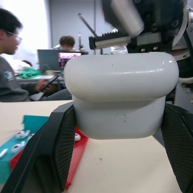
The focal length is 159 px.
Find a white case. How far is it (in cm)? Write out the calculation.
Location: (121, 96)
Opposite edges: (72, 98), (167, 94)
Apparent span = sqrt((167 - 72)^2 + (98 - 94)^2) = 95 px
Physical span: about 4.9 cm
Distance = focal length * physical span / apparent span = 159 * 4.9 / 95 = 8.2 cm
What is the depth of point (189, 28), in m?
0.23
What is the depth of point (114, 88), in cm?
7.3
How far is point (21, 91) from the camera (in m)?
0.95
